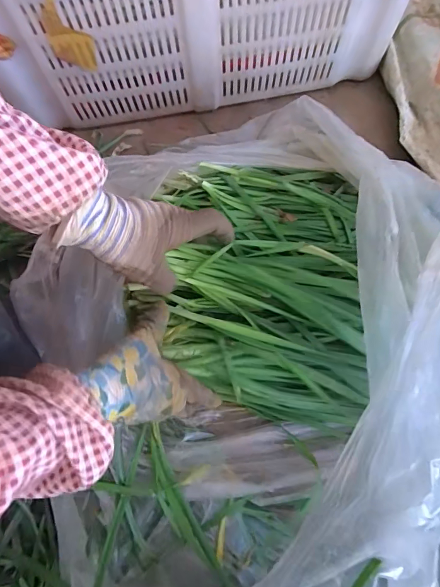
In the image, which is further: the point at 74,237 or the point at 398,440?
the point at 74,237

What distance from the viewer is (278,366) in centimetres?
40.2

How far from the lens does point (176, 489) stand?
15.09 inches

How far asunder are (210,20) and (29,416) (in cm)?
49.8

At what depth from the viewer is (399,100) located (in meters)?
0.562

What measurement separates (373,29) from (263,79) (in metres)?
0.162

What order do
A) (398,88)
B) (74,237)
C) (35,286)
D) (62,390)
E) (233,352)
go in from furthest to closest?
1. (398,88)
2. (35,286)
3. (233,352)
4. (74,237)
5. (62,390)

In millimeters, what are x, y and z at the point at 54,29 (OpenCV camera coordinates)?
(-197, -314, 450)

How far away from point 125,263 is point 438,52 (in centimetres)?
60.1

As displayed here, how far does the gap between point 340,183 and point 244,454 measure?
0.343 m

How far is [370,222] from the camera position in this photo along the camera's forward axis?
14.87 inches

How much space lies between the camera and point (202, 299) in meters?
0.402

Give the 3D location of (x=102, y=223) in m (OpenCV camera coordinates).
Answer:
(-0.096, -0.057, 0.308)

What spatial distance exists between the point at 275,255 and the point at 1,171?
0.862ft

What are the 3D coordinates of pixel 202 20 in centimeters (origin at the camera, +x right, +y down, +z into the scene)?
(-2.3, -34.5, 47.8)

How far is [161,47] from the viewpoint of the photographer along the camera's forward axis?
0.494m

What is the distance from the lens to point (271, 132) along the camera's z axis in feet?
1.599

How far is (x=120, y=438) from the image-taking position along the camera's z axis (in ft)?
1.307

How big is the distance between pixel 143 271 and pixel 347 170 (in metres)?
0.295

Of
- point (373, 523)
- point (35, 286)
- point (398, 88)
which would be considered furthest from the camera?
point (398, 88)

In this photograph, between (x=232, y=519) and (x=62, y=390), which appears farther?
(x=232, y=519)

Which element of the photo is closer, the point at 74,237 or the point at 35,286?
the point at 74,237

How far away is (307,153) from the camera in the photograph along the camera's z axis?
48.1 cm
